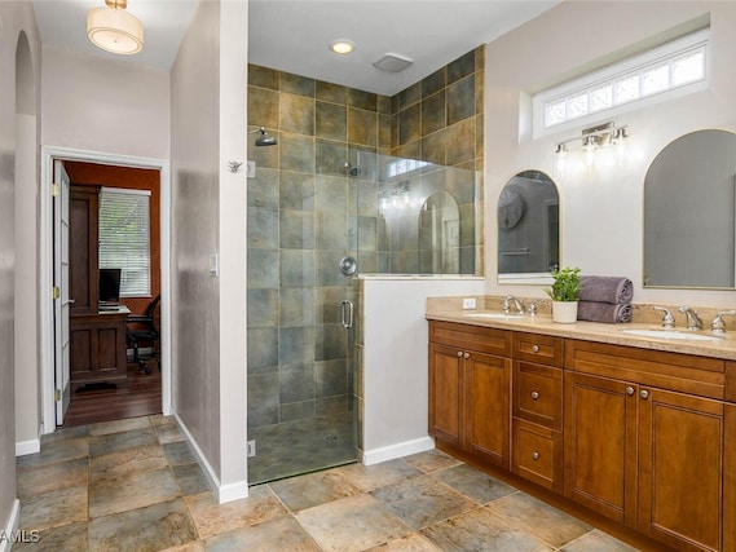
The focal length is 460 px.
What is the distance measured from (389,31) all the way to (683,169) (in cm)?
212

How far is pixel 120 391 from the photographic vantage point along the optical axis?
465 cm

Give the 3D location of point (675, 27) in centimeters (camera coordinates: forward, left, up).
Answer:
(242, -162, 131)

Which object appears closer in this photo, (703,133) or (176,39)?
(703,133)

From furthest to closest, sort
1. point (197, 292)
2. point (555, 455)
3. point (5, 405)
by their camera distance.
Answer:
point (197, 292) > point (555, 455) > point (5, 405)

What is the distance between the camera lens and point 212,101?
2.54 metres

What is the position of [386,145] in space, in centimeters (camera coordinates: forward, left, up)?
(452, -18, 129)

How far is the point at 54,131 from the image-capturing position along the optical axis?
11.5 ft

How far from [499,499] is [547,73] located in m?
2.66

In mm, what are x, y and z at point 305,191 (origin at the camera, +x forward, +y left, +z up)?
(3414, 466, 628)

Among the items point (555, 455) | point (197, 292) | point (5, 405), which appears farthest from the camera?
point (197, 292)

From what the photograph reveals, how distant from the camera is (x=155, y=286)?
659cm

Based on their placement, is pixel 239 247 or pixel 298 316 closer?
pixel 239 247

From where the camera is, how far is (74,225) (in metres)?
4.80

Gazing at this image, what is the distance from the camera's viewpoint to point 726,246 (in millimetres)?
2244

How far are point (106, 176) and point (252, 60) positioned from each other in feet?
11.9

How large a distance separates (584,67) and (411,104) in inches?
67.1

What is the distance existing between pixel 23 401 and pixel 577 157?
3945 millimetres

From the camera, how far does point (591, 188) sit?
110 inches

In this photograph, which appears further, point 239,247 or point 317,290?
point 317,290

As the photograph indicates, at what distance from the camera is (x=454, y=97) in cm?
377

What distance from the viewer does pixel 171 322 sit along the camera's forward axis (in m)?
3.84

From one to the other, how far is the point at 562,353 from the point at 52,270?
3.63 metres
